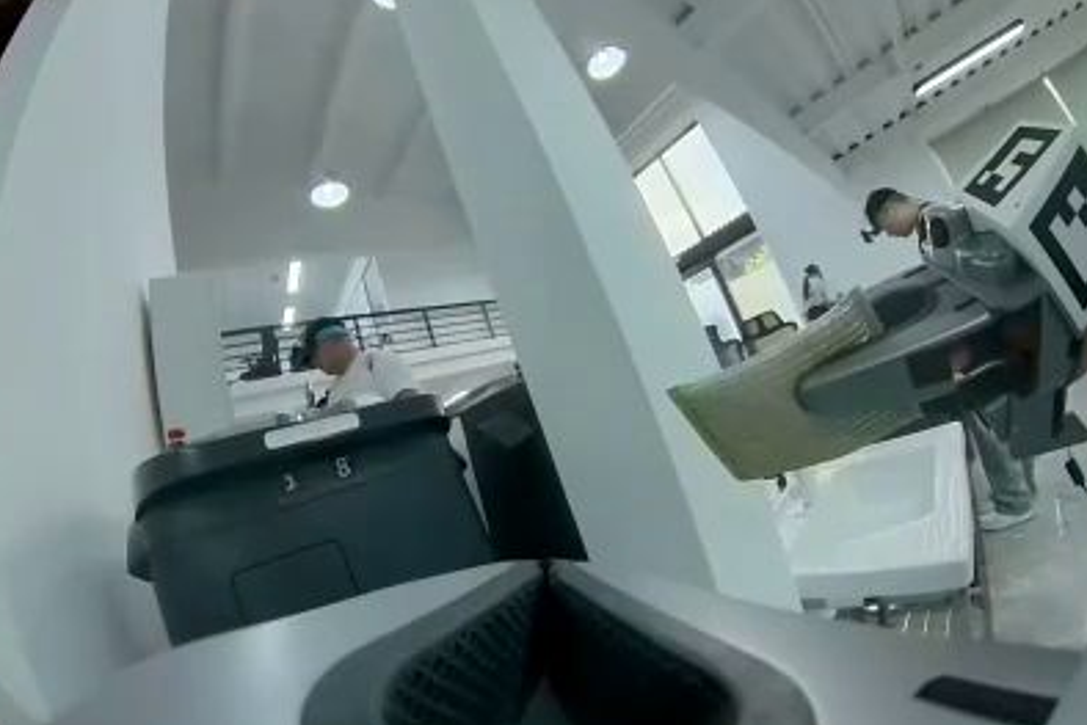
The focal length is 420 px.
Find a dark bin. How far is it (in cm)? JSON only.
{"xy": [310, 516], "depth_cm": 53.6}
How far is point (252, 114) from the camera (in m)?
2.601
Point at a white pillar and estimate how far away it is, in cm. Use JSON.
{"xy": [547, 268], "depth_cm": 65.8}
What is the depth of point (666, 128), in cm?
472.9
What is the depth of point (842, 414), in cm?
18.2
